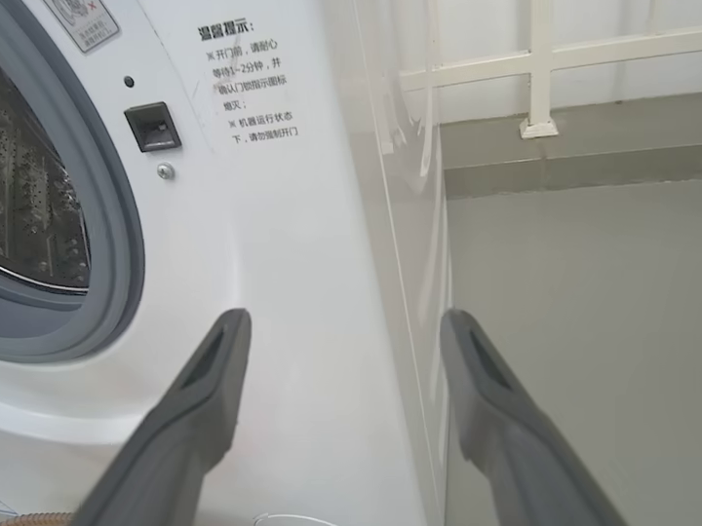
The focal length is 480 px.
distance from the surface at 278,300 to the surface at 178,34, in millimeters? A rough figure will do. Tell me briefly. 124 millimeters or so.
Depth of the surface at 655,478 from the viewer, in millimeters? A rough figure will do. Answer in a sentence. Its depth is about 463 millimeters.
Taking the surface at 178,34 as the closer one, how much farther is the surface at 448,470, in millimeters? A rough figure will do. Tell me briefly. Close to 333 millimeters.
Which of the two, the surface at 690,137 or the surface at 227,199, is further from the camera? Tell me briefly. Looks like the surface at 690,137.
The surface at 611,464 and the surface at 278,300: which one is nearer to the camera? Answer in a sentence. Pretty sure it's the surface at 278,300.
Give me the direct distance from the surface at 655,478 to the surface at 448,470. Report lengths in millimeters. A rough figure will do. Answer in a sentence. The distance is about 193 millimeters.
